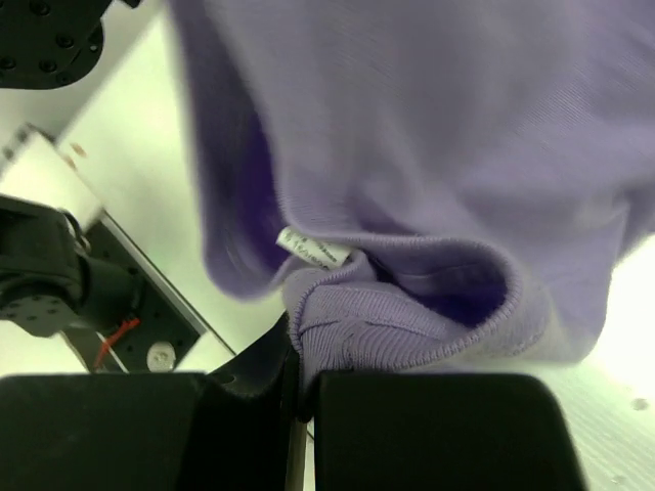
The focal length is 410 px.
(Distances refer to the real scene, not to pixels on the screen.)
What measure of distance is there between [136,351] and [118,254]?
109 mm

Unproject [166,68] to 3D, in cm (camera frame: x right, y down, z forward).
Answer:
(-19.7, -21.8, 48.5)

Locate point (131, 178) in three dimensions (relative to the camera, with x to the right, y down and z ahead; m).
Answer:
(-0.222, -0.079, 0.450)

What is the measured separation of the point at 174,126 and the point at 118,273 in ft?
0.60

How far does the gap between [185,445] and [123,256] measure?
0.44 metres

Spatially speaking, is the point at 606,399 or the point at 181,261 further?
the point at 181,261

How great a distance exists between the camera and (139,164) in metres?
0.45

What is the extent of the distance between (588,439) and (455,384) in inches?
11.15

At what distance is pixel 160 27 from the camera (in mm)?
513

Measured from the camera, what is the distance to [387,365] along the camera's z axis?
0.264ft

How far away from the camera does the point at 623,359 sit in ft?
0.83

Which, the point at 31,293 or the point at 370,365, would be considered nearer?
the point at 370,365

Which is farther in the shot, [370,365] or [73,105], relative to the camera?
[73,105]

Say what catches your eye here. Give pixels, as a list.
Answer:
- white label (316, 251)
- ribbed collar (409, 327)

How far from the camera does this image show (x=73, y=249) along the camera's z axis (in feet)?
1.01

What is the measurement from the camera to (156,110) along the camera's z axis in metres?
0.47

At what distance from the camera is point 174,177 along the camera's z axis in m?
0.43

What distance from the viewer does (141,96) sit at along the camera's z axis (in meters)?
0.48
